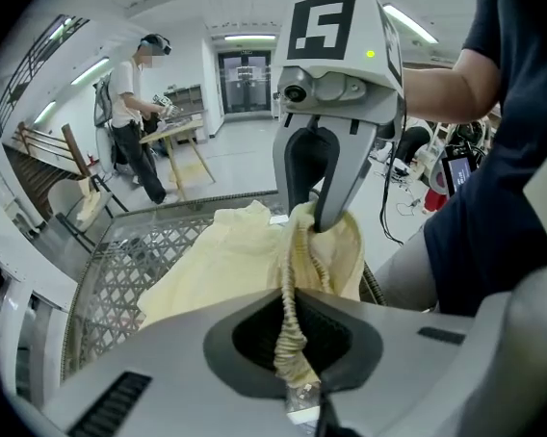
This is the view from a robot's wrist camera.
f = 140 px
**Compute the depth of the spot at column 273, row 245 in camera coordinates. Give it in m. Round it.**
Roughly 0.22 m

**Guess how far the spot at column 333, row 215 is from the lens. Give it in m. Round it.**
Roughly 0.11 m

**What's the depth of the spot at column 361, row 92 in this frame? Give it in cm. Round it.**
Roughly 7 cm

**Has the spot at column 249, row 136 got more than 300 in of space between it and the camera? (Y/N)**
N

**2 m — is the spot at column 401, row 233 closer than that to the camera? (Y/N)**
Y

